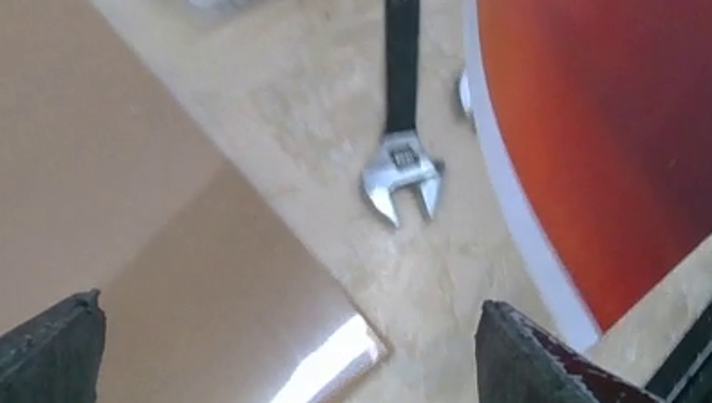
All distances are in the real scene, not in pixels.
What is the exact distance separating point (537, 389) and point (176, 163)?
38.6 centimetres

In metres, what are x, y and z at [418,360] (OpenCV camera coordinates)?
(0.035, 0.091, 0.447)

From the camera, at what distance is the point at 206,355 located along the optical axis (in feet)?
1.395

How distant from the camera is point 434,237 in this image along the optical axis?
481 mm

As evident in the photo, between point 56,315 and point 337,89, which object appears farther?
point 337,89

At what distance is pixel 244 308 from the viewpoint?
0.440 metres

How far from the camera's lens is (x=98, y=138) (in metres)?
0.463

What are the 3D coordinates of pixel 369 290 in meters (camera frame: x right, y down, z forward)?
(0.008, 0.052, 0.459)

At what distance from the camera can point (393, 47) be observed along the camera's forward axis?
1.726ft

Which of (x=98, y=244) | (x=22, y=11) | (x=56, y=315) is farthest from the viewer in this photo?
(x=22, y=11)

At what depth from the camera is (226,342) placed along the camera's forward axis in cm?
43.0

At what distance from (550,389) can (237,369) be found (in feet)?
1.123

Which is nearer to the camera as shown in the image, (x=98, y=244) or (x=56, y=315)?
(x=56, y=315)

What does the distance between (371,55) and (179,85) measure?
13.0 centimetres

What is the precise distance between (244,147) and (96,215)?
0.098 metres

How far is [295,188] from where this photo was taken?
475 mm

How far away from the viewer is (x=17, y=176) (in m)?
0.445

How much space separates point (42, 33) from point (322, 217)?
0.214 metres

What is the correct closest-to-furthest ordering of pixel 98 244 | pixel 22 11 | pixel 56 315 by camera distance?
pixel 56 315, pixel 98 244, pixel 22 11

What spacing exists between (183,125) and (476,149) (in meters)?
0.189

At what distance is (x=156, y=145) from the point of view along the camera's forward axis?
1.540ft

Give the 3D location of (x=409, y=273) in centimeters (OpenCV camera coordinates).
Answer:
(3.1, 4.3, 46.8)
